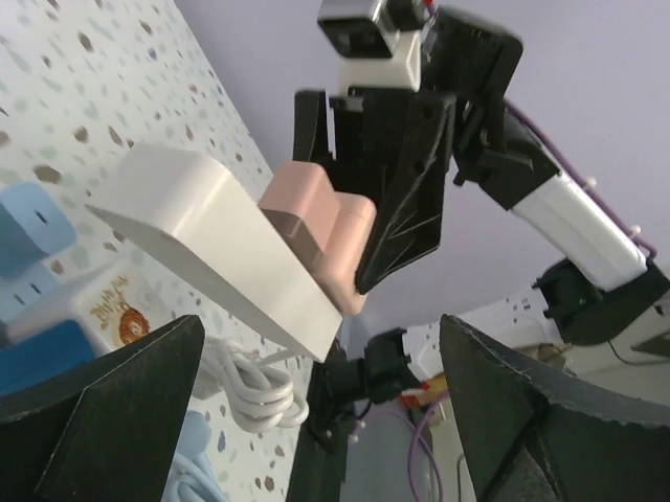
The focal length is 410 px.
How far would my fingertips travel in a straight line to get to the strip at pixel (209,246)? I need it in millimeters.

It's 47 mm.

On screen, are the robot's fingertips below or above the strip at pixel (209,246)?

The robot's fingertips appear below the strip at pixel (209,246) in the 2D image.

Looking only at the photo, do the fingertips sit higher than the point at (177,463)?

Yes.

